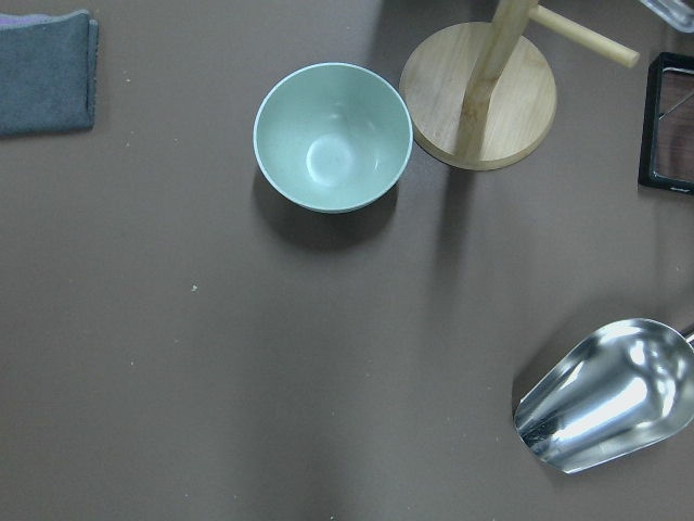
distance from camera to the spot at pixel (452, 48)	19.2 inches.
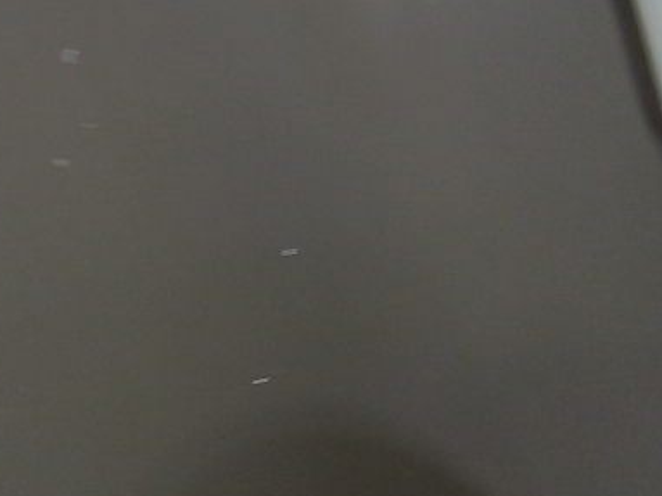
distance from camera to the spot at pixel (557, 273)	16.5 inches.
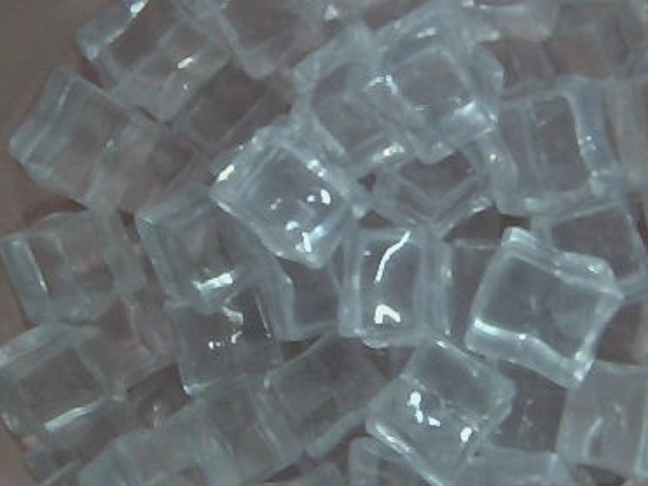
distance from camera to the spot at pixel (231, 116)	7.3 inches.
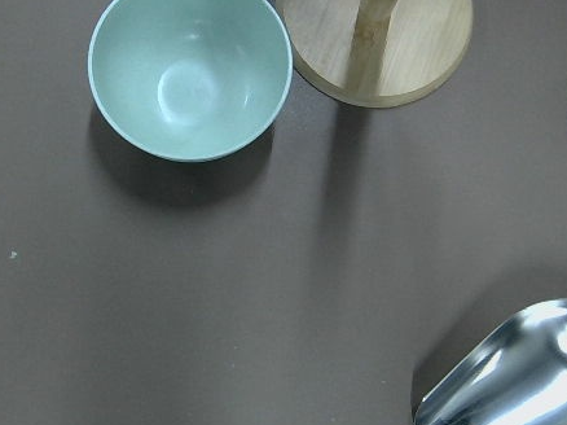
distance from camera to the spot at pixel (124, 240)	16.6 inches.
